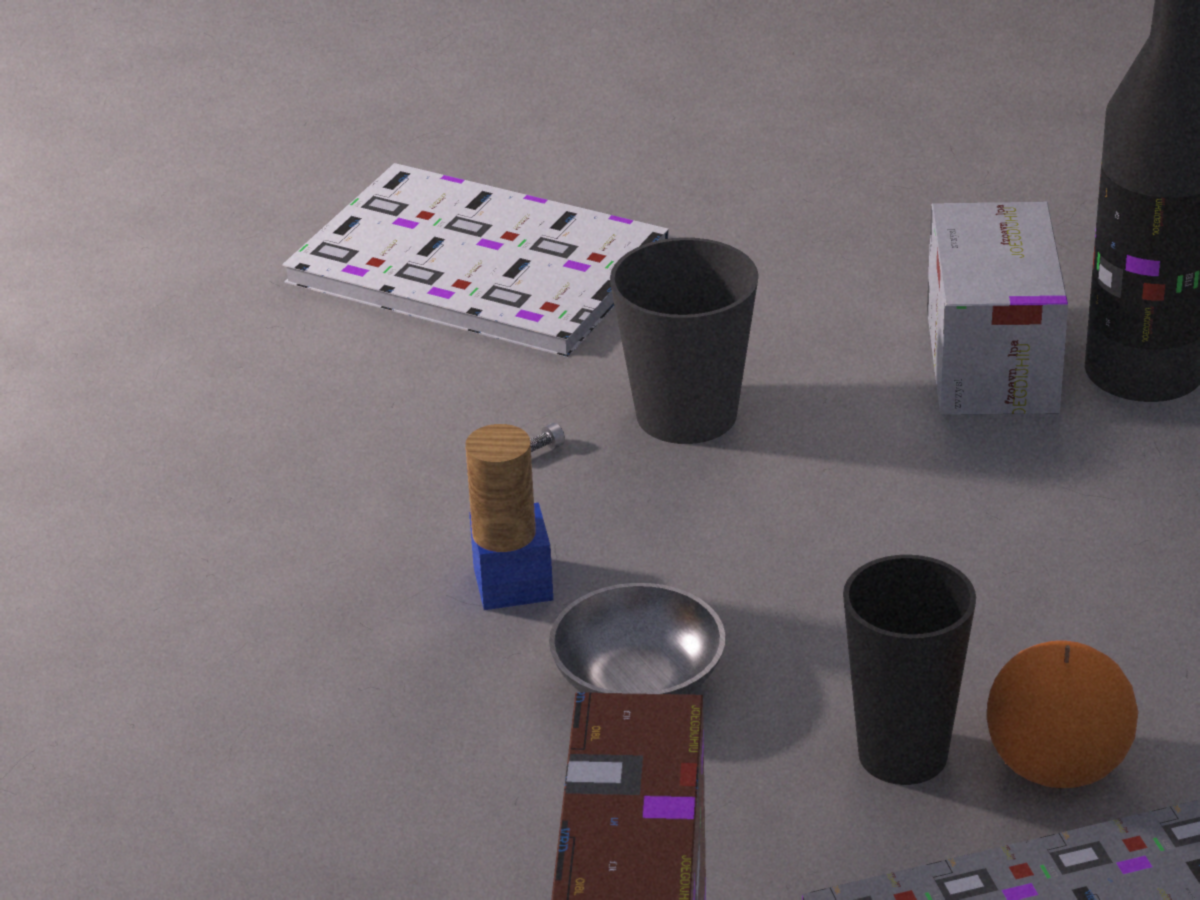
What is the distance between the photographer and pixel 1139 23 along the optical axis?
7.085 ft

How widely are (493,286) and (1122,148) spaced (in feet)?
1.439

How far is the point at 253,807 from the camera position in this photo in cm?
147.6

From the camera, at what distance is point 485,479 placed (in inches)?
61.07

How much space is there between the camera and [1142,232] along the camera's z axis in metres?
1.679

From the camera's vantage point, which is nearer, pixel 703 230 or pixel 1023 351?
pixel 1023 351

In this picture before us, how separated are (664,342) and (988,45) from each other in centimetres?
58.9

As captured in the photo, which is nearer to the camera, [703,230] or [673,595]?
[673,595]

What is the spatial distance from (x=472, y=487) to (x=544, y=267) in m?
0.344

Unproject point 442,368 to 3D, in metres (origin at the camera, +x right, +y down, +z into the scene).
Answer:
(-0.103, -0.053, 1.806)

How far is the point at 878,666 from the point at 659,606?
188mm

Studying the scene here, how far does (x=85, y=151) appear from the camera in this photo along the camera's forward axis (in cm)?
205.3

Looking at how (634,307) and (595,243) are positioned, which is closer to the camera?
(634,307)

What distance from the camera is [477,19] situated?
2203 millimetres

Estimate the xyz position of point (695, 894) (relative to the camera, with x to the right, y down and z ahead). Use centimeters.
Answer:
(4.1, 19.0, 118.0)

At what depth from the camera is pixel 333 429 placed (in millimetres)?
1754

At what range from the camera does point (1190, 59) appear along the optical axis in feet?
5.342
